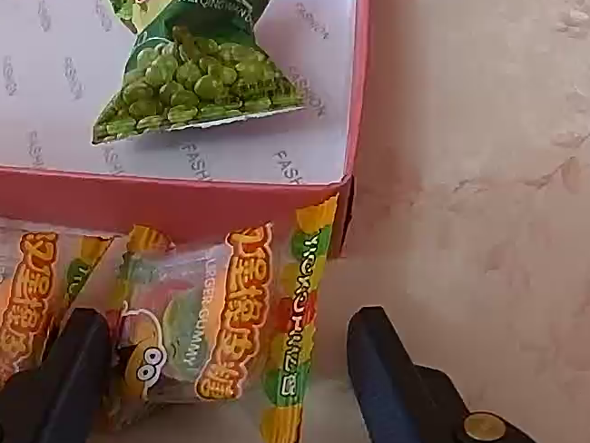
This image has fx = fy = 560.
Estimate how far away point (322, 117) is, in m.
0.166
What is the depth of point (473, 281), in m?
0.131
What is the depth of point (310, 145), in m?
0.160
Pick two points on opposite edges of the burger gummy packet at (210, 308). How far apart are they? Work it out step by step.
True size ≈ 4.2 cm
Edges: (116, 295), (314, 323)
Apparent size = √((314 - 116)² + (323 - 295)²) = 200 px
